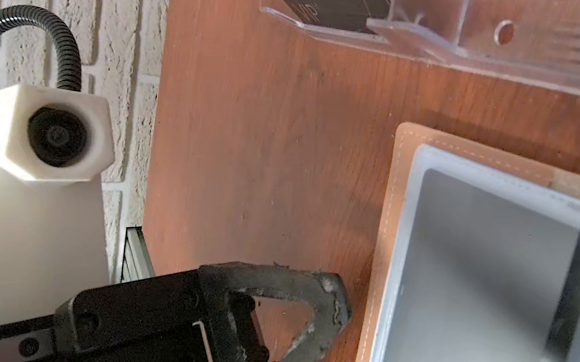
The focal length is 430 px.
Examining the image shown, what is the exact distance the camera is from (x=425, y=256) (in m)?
0.129

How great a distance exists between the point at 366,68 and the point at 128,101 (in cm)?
51.3

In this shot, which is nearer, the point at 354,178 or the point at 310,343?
the point at 310,343

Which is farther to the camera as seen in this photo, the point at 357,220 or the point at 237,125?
the point at 237,125

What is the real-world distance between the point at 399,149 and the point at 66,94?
12.4cm

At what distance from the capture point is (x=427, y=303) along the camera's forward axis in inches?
5.02

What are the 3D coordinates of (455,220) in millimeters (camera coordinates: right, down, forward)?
(48, 11, 118)

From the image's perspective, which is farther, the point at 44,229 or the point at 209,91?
the point at 209,91

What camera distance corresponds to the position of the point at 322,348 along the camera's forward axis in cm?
15.0

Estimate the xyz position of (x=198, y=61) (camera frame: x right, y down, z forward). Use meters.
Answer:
(-0.079, -0.101, 0.407)

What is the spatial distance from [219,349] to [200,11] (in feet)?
1.005

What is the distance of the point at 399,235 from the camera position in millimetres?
140

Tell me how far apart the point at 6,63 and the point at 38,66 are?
3.0 cm

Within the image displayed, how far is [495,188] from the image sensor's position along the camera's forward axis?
10.6 centimetres

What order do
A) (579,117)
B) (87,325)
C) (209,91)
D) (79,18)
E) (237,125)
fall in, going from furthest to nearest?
(79,18)
(209,91)
(237,125)
(87,325)
(579,117)

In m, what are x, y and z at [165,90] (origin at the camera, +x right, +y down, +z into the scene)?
(-0.135, -0.097, 0.519)

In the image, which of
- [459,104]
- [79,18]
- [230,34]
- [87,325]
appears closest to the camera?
[459,104]

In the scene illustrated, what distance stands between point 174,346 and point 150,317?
1.8cm

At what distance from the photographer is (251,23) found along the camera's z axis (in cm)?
29.8

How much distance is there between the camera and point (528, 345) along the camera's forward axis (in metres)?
0.097

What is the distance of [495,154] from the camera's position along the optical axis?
0.389ft

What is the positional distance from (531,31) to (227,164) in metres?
0.247

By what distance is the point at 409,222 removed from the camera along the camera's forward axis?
13.6 centimetres
